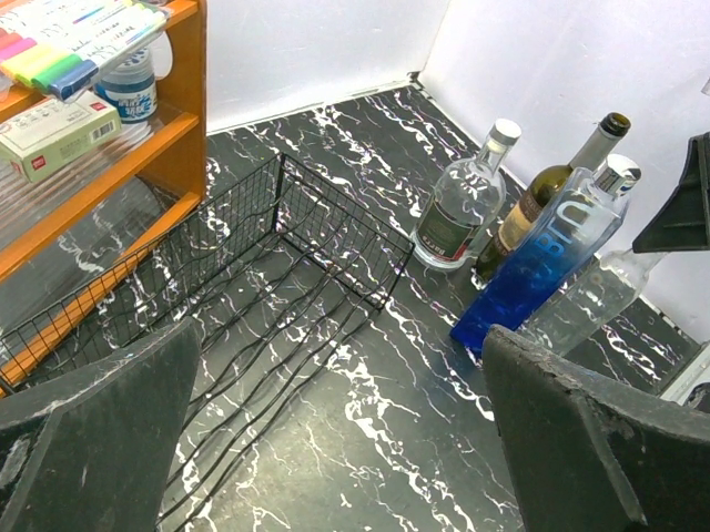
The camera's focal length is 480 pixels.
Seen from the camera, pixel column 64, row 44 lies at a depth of thirty-five centimetres.
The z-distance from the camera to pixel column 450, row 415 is fifty-nine centimetres.
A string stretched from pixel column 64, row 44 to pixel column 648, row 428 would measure forty-three centimetres.
